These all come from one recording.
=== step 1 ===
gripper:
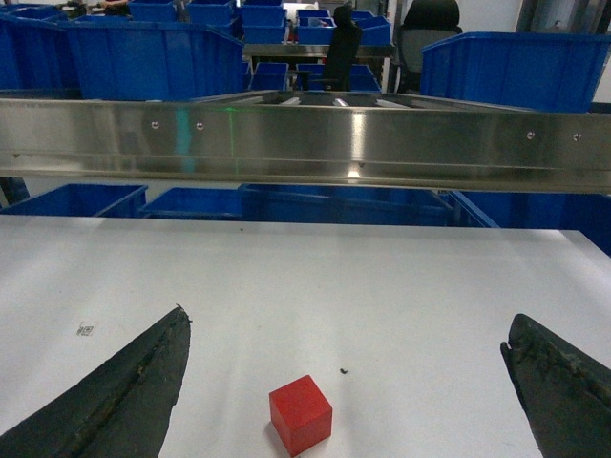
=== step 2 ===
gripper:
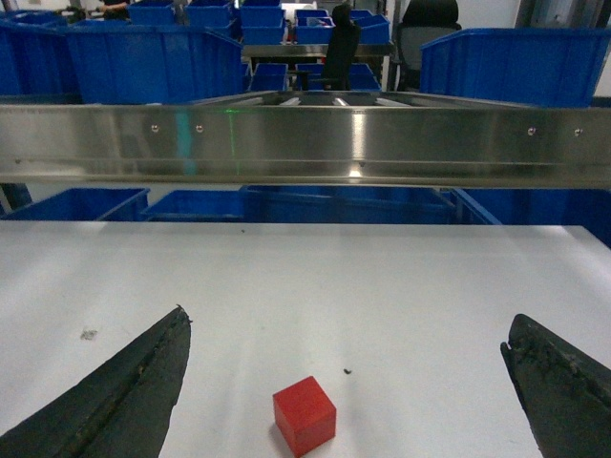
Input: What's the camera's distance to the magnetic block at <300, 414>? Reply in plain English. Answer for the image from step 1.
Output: About 27.0cm.
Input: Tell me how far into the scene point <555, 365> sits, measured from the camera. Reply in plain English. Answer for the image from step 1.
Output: I'd say 8.1cm.
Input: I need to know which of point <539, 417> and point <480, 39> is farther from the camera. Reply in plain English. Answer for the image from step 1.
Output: It would be point <480, 39>.
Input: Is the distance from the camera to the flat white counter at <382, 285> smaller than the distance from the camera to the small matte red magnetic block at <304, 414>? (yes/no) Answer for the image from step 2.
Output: No
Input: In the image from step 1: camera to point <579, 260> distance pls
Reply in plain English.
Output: Around 51.9cm.
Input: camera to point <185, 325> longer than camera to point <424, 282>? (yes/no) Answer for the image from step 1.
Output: No
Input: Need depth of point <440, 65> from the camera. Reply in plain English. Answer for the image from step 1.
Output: About 109.0cm from the camera.
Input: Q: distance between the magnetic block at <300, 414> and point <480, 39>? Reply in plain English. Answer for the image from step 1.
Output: Just about 93.2cm.
